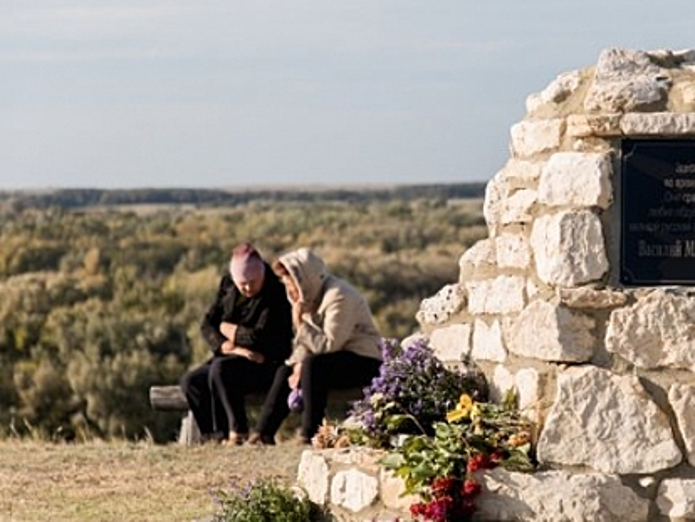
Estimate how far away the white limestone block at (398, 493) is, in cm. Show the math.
Endpoints: (380, 471), (415, 502)
Real size ≈ 19.9 cm
Size in pixels = √((415 − 380)² + (502 − 471)²) = 47 px
Focal length ≈ 1940 px
Depth = focal length × real size / size in pixels = 1940 × 19.9 / 47 = 821.4 cm
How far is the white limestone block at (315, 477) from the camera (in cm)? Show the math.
Endpoints: (316, 450), (312, 501)
Real size ≈ 23.0 cm
Size in pixels = √((316 − 312)² + (501 − 450)²) = 51 px
Depth = focal length × real size / size in pixels = 1940 × 23.0 / 51 = 874.9 cm
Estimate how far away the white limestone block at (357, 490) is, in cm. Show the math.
Endpoints: (329, 490), (378, 490)
Real size ≈ 21.3 cm
Size in pixels = 378 − 329 = 49 px
Depth = focal length × real size / size in pixels = 1940 × 21.3 / 49 = 843.3 cm
